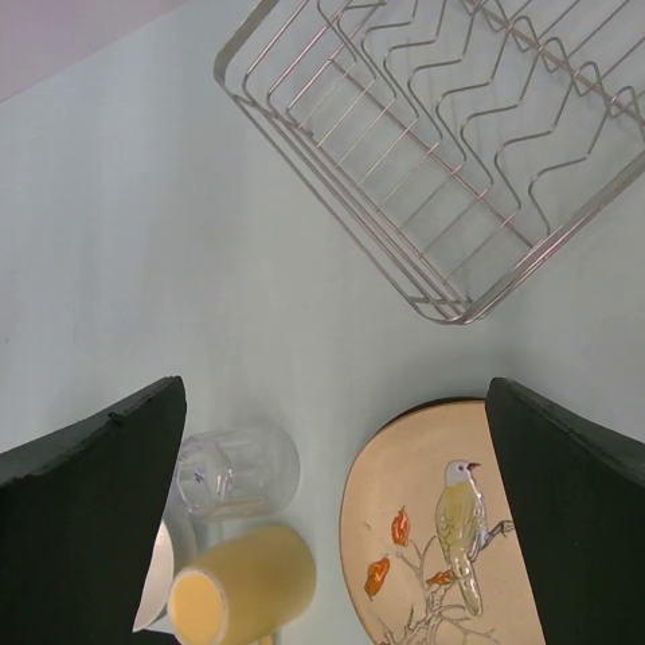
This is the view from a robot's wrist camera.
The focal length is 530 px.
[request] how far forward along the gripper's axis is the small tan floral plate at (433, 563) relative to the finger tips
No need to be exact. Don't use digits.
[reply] Two centimetres
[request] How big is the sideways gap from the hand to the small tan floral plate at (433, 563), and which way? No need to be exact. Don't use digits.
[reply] Right by seven centimetres
